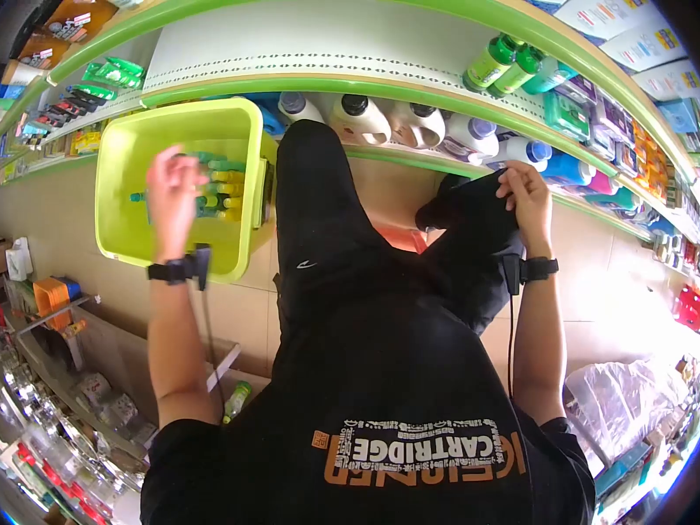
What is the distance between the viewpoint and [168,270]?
30.6cm

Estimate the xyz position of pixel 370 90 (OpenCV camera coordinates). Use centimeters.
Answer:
(4.2, -30.9, 41.3)

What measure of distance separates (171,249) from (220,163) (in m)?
0.334

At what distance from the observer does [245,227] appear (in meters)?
0.467

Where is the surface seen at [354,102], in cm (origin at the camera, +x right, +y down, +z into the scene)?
(1.6, -35.2, 51.7)

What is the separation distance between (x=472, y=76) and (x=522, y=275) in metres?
0.348

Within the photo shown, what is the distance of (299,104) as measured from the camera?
564 millimetres

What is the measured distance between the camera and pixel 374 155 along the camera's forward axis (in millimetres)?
833

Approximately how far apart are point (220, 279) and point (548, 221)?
60.6 centimetres

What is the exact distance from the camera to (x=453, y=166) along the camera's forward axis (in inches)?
30.60

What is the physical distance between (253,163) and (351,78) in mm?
234

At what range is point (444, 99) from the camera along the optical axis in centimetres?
40.7

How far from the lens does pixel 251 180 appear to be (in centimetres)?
44.7

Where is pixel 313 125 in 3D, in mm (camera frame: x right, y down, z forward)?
(-64, -256, 454)

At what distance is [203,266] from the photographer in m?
0.359

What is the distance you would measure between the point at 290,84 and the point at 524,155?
0.614m

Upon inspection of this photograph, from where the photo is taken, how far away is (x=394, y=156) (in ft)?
2.654

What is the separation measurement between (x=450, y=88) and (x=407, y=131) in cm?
26.2
